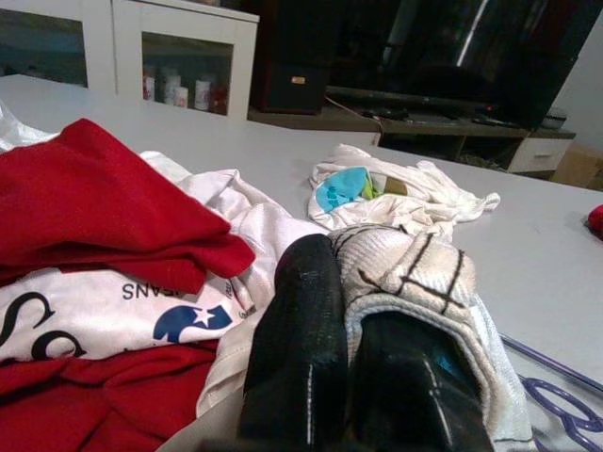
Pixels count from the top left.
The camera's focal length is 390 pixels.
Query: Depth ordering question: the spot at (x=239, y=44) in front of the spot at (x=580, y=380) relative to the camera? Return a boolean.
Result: false
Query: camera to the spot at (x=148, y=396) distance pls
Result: 205 mm
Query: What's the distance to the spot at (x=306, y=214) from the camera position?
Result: 490 mm
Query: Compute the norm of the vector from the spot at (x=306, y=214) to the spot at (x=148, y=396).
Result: 316 mm
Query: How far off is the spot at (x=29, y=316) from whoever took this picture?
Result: 200 mm
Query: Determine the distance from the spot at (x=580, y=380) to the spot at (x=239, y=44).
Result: 1108 mm
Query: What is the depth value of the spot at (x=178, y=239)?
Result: 218 mm
